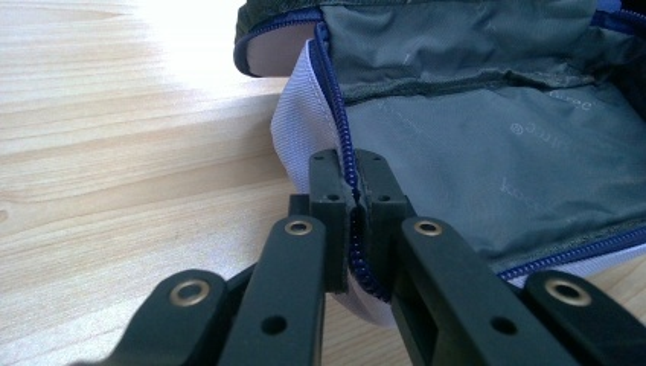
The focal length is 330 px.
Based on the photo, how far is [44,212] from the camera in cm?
16.7

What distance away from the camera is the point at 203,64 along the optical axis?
0.25m

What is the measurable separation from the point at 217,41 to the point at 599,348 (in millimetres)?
289

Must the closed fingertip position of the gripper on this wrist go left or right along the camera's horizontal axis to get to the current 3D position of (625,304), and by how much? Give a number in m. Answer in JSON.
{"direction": "right", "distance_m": 0.197}

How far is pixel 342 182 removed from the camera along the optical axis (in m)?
0.09

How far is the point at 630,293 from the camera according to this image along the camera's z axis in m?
0.23

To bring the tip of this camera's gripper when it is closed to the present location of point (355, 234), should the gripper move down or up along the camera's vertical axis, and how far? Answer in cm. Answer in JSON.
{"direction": "down", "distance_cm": 1.9}

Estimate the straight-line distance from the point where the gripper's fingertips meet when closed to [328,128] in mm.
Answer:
15

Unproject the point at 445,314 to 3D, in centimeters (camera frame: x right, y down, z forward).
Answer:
(2.1, 2.3, 5.6)

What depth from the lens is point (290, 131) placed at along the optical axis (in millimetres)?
134

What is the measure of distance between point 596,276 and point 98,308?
30.1cm

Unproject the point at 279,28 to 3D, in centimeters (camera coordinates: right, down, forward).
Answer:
(-2.1, -7.4, 15.7)

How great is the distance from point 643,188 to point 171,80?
0.961 ft

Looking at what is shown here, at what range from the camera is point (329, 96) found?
114mm

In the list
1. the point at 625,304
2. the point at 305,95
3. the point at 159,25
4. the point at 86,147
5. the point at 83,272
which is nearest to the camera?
the point at 305,95

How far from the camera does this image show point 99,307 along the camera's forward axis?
0.15 m

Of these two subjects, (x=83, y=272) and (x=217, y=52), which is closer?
(x=83, y=272)

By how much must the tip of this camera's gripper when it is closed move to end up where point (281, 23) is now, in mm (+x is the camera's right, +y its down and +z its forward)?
(-24, -70, 47)

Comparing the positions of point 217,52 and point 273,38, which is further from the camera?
point 217,52

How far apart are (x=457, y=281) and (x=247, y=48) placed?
0.523ft

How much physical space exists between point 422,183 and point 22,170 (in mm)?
209

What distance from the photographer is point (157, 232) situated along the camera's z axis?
0.17 metres

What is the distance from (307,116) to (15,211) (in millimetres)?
158

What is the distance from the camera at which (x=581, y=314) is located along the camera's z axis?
0.177 ft

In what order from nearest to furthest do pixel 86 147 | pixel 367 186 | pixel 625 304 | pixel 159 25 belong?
1. pixel 367 186
2. pixel 86 147
3. pixel 625 304
4. pixel 159 25

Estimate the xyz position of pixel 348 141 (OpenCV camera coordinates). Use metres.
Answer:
(0.008, -0.013, 0.103)

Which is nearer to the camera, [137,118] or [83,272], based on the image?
[83,272]
